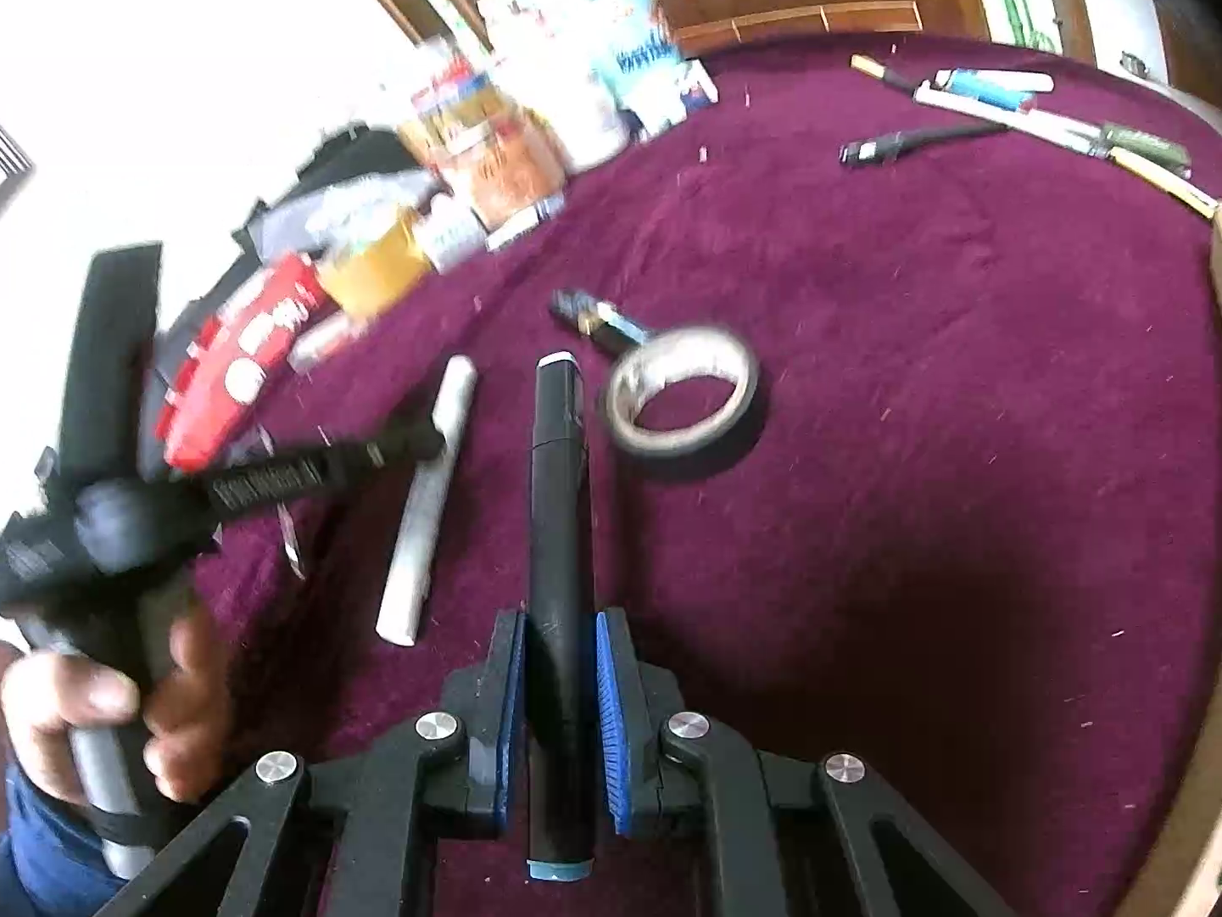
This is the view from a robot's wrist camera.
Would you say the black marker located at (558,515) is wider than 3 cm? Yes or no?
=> no
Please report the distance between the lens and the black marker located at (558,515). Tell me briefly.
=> The black marker located at (558,515) lies at roughly 13.0 cm from the camera.
